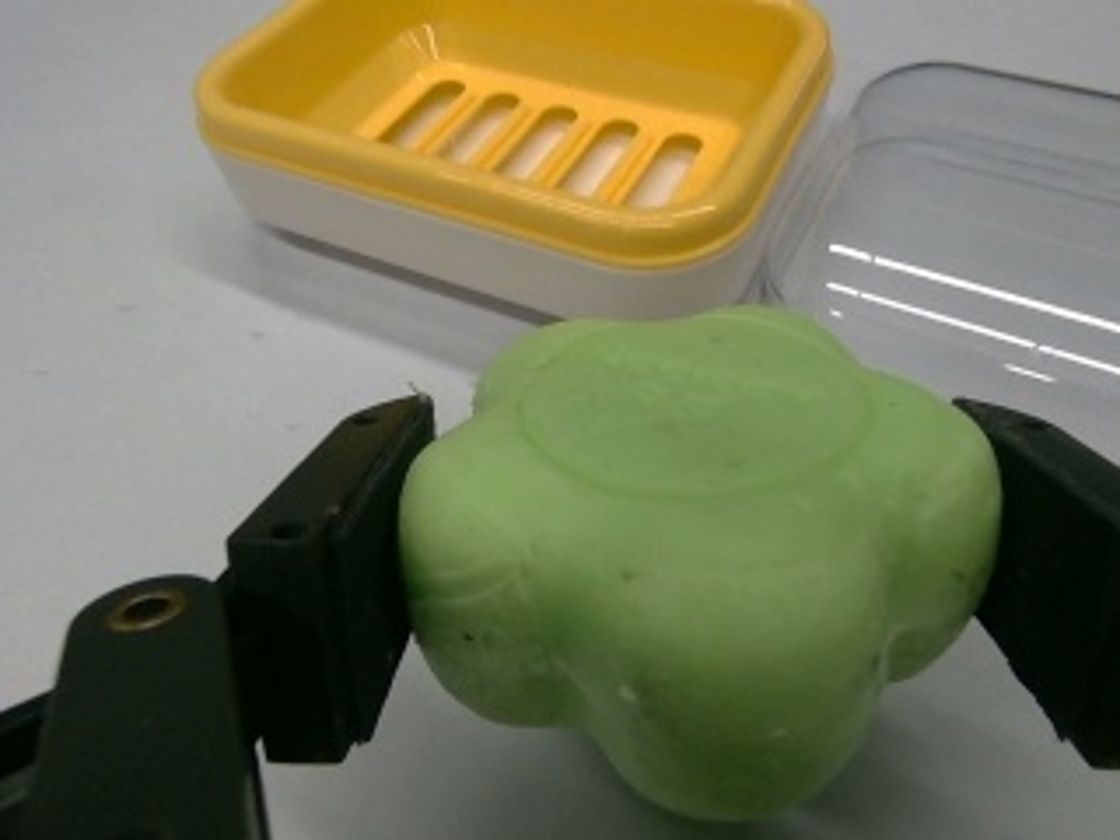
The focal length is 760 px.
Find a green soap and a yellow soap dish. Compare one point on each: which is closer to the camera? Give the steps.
Green soap: pixel (701, 502), depth: about 6.9 cm
Yellow soap dish: pixel (537, 148), depth: about 19.5 cm
Comparison: 6.9 < 19.5
Closer: green soap
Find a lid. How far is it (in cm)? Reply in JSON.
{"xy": [1079, 253], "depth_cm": 17.3}
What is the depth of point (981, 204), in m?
0.183
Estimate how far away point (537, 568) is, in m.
0.069
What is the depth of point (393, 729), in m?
0.121
